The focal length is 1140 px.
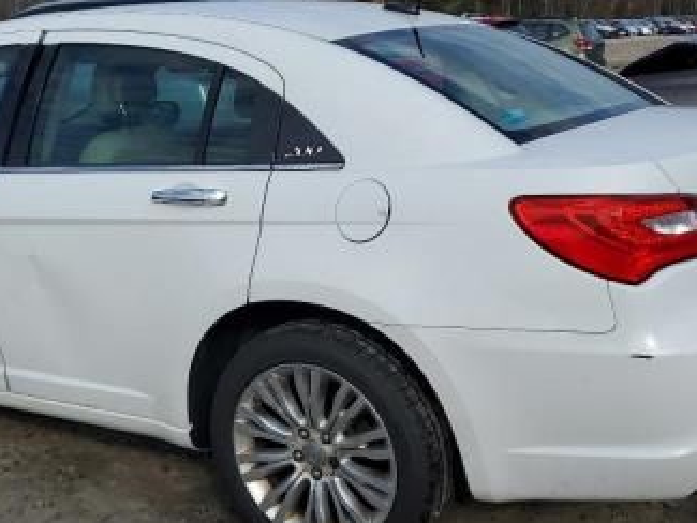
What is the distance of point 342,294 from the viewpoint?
3135 mm

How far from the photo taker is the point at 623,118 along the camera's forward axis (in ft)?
11.9

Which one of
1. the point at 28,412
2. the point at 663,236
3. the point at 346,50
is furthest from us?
the point at 28,412

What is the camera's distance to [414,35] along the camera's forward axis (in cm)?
380

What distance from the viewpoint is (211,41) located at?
3565 mm

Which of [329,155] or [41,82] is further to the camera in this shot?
[41,82]

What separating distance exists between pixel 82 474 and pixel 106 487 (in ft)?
0.51

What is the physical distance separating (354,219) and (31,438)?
202 centimetres

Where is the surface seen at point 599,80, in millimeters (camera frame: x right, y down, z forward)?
(873, -635, 4184)

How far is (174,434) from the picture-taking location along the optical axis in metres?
3.63

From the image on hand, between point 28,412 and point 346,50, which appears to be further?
point 28,412

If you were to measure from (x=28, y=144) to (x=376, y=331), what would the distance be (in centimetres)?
147

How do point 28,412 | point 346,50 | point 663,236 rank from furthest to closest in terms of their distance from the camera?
point 28,412 > point 346,50 > point 663,236

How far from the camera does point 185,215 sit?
11.2ft

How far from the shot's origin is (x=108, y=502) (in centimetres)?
389

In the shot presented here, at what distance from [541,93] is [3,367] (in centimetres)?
204

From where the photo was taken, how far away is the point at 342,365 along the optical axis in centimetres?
317

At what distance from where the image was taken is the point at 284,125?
3337 millimetres

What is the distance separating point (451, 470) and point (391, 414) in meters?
0.26

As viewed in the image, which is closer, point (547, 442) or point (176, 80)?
point (547, 442)

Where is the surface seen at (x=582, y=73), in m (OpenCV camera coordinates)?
(0.82, -0.66, 4.19)

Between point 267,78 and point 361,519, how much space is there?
1321 millimetres

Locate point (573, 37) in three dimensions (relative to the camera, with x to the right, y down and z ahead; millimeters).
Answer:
(4269, -4285, 22781)
